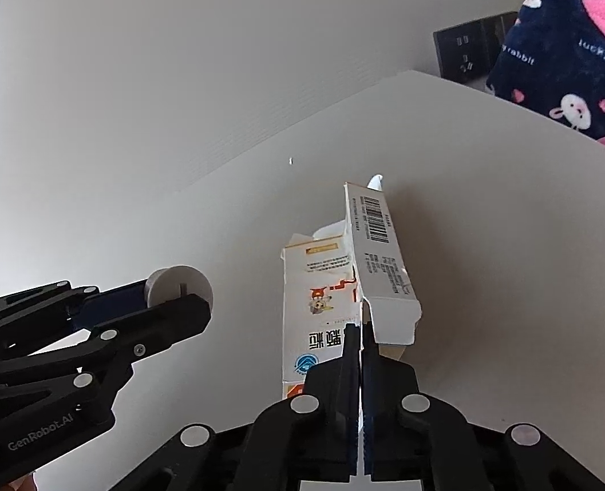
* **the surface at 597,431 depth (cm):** 9.1
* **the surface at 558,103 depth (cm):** 29.2
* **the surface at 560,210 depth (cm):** 17.0
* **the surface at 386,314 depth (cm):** 11.6
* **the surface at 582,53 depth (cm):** 25.0
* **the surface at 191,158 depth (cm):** 35.0
